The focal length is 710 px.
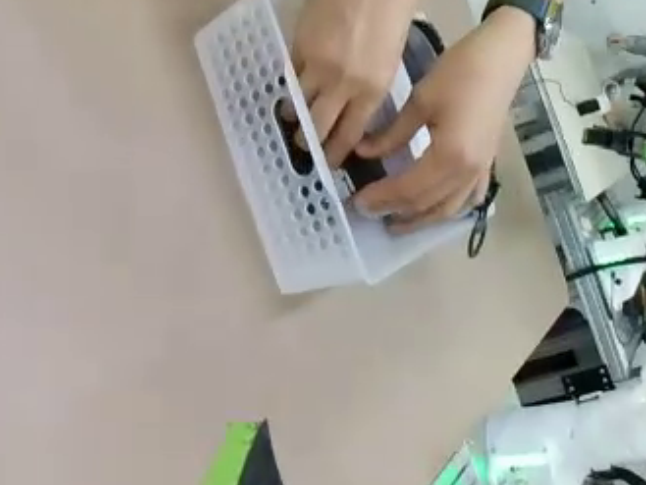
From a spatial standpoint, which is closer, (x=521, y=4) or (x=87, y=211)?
(x=87, y=211)

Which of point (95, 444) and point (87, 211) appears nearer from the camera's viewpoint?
point (95, 444)

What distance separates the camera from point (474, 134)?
0.473 metres

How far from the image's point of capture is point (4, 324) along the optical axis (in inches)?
12.36

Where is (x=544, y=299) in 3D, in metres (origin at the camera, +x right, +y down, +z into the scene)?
(0.312, 0.082, 0.972)

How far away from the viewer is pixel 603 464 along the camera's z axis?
90.5 centimetres

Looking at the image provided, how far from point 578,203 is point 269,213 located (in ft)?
5.486

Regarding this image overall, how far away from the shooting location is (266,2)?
438 millimetres

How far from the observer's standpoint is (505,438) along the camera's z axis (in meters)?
0.980

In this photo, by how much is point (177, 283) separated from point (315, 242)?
9.6 centimetres

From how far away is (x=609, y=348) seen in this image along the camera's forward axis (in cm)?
195.3

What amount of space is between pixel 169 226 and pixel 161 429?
12.0 centimetres

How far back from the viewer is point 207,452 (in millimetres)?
397

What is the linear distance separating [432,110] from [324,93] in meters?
0.084

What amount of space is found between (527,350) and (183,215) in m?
0.558

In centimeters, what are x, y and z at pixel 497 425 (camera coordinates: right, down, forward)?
(25.3, 27.2, 100.6)

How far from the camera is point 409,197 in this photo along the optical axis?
49.6cm

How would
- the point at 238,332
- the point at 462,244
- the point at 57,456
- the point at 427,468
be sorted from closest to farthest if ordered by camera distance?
1. the point at 57,456
2. the point at 238,332
3. the point at 427,468
4. the point at 462,244

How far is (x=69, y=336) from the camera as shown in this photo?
0.343 m

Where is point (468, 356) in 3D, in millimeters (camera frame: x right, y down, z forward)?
(147, 117, 710)

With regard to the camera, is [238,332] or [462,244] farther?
[462,244]

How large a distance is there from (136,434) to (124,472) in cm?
2.2

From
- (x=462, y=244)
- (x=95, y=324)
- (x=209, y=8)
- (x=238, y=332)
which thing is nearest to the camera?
(x=95, y=324)
